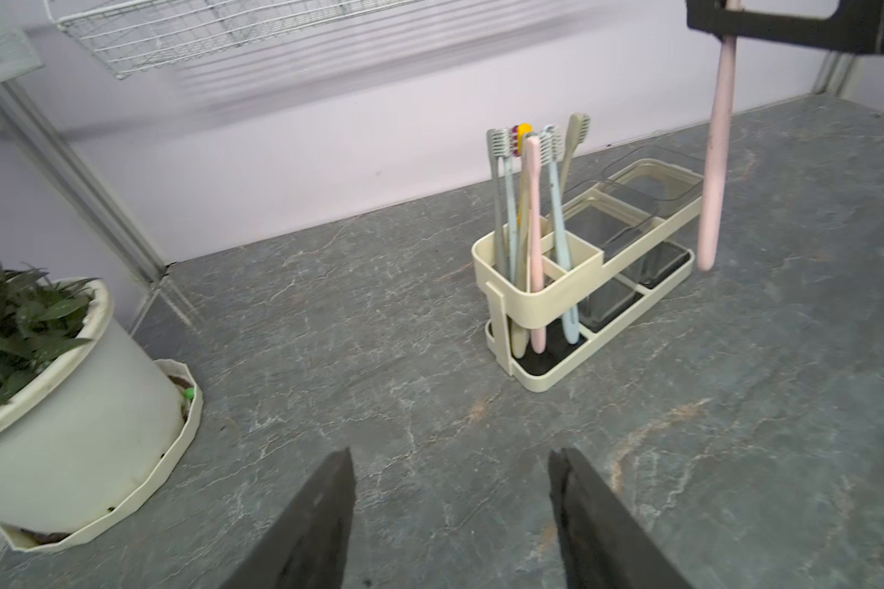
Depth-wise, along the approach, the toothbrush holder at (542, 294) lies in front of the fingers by 17 cm.
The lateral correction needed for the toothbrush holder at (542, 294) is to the right.
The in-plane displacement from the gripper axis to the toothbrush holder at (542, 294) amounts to 7 cm right and 5 cm down.
